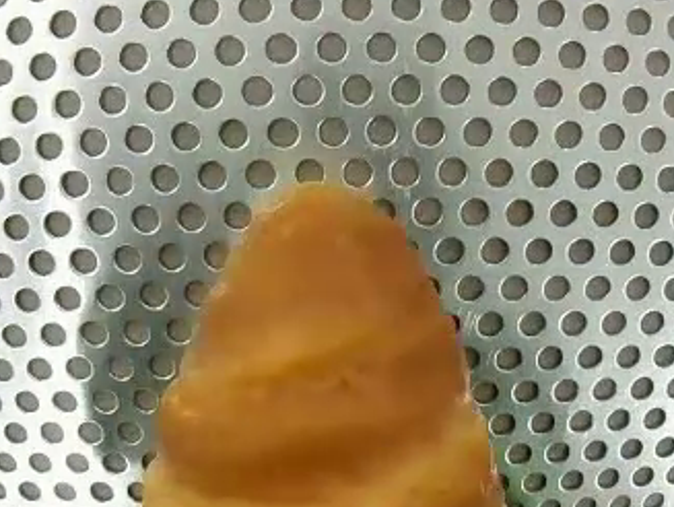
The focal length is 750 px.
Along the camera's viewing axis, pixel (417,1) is 12 centimeters out.
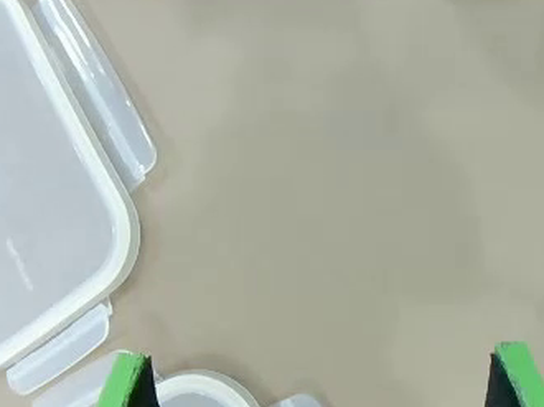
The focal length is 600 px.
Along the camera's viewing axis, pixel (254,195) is 25 centimeters out.
